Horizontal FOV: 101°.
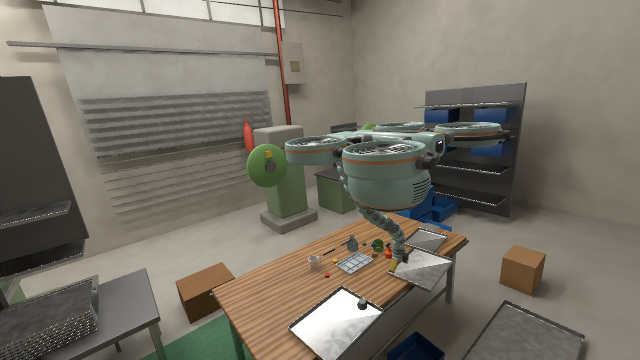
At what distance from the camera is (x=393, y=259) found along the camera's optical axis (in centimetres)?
149.6

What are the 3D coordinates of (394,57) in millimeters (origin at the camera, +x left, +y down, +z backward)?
(-1770, -2910, -6283)

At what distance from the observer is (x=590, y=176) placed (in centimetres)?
415.0

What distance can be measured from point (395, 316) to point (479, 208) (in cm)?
317.5

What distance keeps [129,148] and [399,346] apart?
4.776 meters

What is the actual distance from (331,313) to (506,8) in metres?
5.561

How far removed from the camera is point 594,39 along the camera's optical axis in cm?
378.1

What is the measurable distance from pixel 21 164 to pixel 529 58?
659.5cm

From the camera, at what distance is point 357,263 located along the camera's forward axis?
2315 millimetres

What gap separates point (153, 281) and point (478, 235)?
476.9cm

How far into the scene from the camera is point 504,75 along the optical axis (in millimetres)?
4701

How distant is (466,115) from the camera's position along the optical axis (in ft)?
15.281

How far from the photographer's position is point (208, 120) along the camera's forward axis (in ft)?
16.585

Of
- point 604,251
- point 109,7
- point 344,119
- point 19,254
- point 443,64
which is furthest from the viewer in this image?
point 344,119

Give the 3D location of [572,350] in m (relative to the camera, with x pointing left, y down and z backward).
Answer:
(-2.101, 1.419, -2.201)

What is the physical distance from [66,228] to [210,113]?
316.0cm

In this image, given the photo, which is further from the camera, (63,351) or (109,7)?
(109,7)

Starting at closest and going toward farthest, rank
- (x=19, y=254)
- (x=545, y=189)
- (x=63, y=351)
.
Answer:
1. (x=63, y=351)
2. (x=19, y=254)
3. (x=545, y=189)

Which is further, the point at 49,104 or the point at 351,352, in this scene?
the point at 49,104

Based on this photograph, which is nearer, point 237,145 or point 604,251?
point 604,251

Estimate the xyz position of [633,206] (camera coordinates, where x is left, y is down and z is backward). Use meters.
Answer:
(-4.589, 0.388, -3.872)

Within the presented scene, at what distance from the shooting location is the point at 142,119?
4.407m

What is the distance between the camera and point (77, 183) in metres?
4.149
